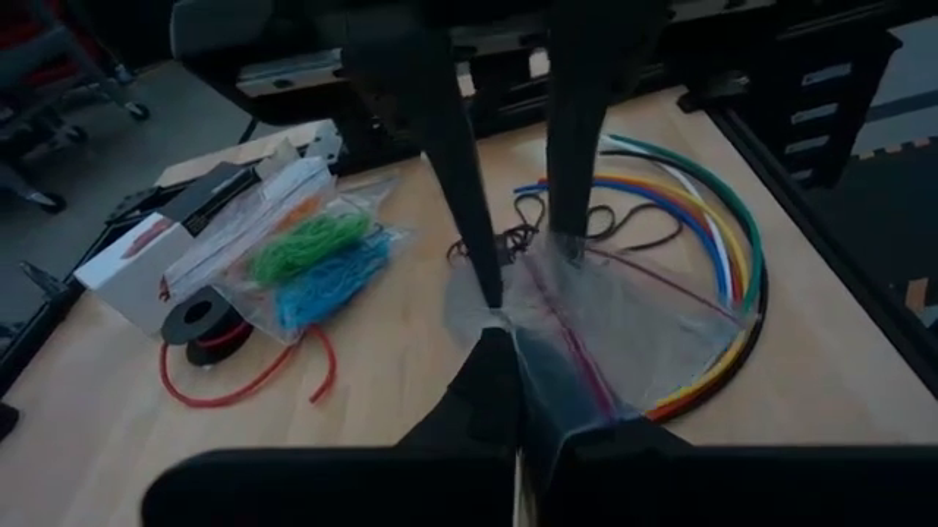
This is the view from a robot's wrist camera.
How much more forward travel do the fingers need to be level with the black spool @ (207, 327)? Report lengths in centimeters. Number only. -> 25.3
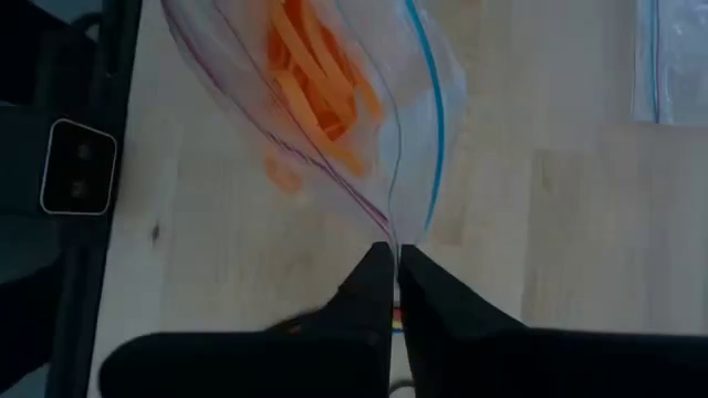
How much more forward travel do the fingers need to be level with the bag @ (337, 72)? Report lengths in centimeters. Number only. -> 12.3
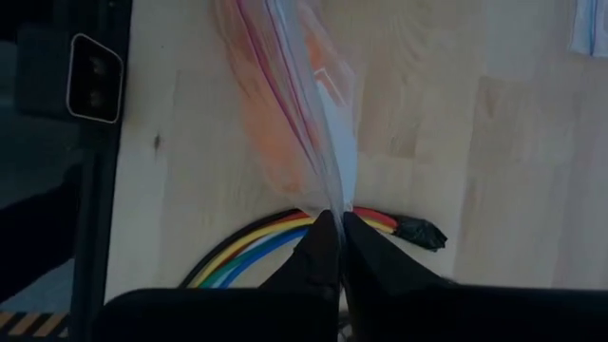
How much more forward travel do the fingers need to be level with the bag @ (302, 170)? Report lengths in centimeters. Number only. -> 10.5
